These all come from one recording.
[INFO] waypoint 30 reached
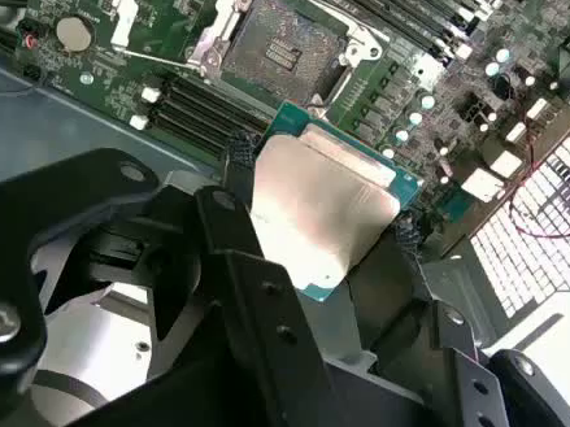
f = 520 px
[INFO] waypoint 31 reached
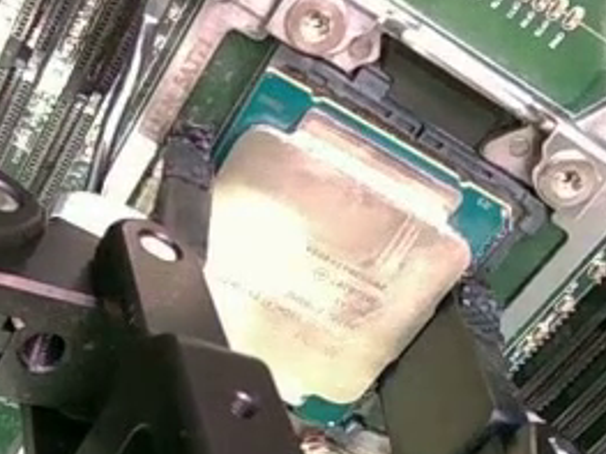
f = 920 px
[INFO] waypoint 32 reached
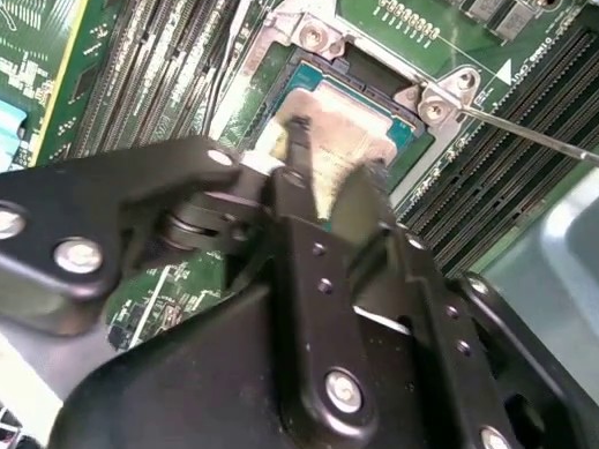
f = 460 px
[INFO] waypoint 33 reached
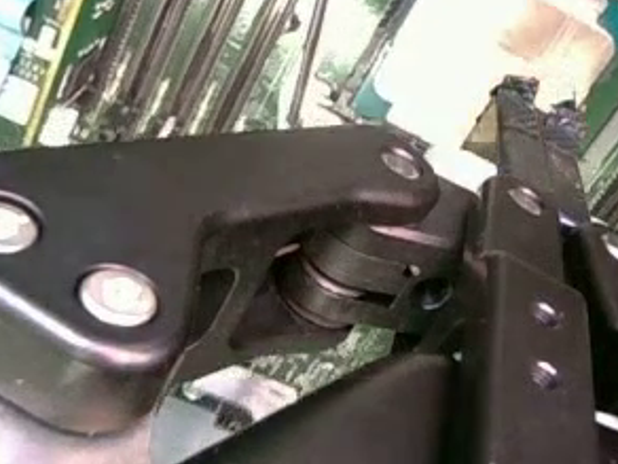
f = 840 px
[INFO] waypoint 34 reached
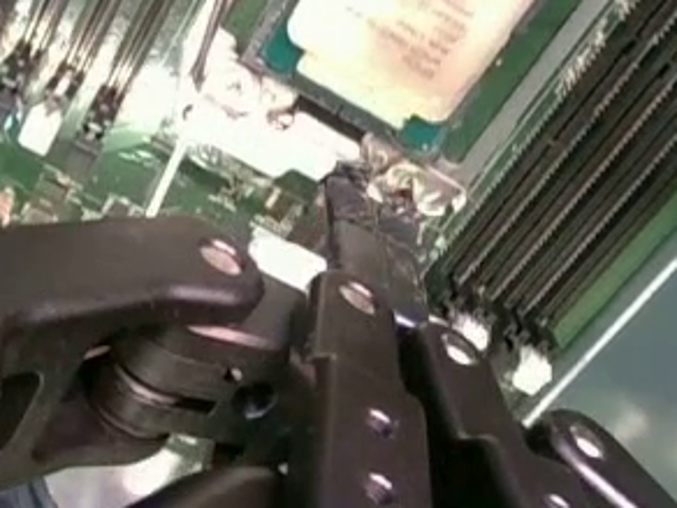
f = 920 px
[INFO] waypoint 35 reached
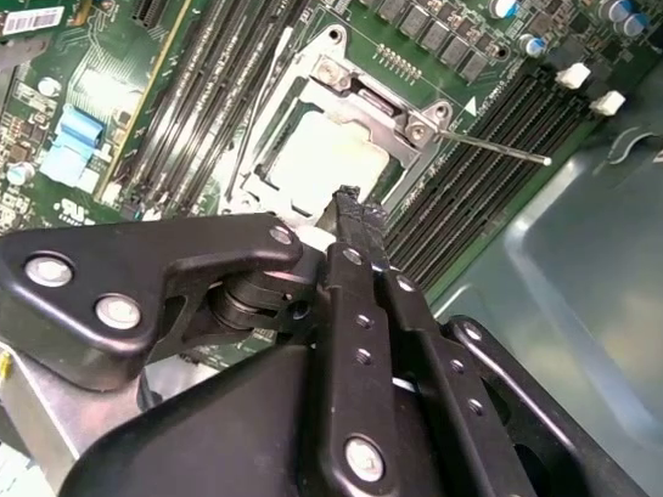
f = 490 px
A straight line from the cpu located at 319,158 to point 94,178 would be 0.107 meters long.
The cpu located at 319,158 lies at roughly 0.213 meters from the camera.
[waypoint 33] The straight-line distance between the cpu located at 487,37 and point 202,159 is 0.100 meters.
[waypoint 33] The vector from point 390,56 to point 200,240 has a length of 0.109 meters.
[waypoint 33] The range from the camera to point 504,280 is 0.093 meters.
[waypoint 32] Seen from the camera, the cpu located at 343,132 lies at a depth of 0.150 meters.
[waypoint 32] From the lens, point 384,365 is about 0.083 meters away.
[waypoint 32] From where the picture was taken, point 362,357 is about 0.072 meters away.
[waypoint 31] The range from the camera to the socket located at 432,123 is 0.145 meters.
